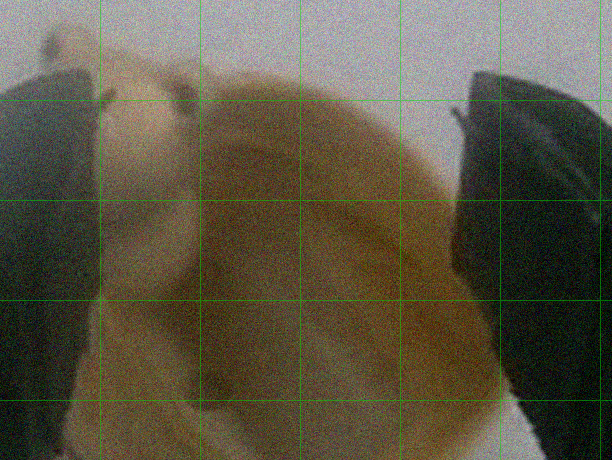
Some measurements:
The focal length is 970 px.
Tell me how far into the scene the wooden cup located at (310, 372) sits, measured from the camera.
Looks like 21 cm.
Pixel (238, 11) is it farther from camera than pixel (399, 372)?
yes
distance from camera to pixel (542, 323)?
Around 9 cm.
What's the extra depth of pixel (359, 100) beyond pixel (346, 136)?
Around 11 cm deeper.
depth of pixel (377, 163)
I'd say 18 cm.
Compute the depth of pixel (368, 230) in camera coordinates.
It's 19 cm away.
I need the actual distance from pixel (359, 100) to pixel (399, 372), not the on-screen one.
About 11 cm, straight-line.
